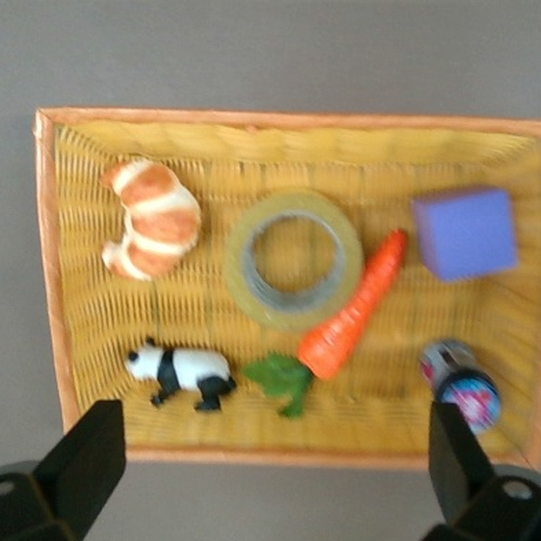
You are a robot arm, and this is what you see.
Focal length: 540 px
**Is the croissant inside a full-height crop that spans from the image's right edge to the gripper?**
no

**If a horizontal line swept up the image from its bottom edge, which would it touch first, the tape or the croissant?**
the tape

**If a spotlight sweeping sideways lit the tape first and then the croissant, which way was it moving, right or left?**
left

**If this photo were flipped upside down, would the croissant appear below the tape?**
yes

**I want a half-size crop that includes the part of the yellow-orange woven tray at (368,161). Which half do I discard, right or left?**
left

